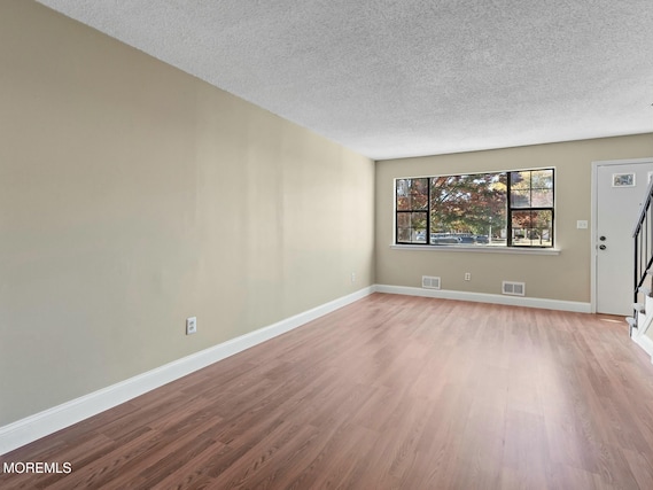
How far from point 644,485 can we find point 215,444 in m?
2.08

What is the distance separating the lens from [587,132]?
14.8 feet

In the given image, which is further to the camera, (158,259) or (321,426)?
(158,259)

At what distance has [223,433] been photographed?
2058 millimetres

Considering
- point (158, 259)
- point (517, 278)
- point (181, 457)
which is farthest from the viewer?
point (517, 278)

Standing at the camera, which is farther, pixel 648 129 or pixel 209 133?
pixel 648 129

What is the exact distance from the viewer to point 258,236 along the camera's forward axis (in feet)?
12.0

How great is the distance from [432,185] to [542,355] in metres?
3.45

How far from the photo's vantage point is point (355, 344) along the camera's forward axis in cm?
360

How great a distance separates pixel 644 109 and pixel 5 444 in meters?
5.77

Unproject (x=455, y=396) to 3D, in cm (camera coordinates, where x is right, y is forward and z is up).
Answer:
(90, 250, -106)

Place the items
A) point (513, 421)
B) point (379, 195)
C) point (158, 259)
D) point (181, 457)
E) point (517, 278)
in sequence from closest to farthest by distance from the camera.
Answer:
point (181, 457) < point (513, 421) < point (158, 259) < point (517, 278) < point (379, 195)

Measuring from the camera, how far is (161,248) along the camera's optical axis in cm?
265

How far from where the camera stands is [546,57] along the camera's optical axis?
2.58 meters

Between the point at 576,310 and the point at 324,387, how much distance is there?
418 cm

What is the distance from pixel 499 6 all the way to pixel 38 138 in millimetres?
2681

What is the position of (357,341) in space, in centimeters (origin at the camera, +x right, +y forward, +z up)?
(32, 372, -101)

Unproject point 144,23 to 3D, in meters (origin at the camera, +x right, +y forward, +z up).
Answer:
(-1.11, 2.17, 1.35)

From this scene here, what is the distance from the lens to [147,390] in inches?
100

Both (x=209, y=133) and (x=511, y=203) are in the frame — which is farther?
(x=511, y=203)

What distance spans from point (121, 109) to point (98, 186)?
0.56 m

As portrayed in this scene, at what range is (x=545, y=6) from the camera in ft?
6.59

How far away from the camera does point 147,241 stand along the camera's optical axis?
255 cm
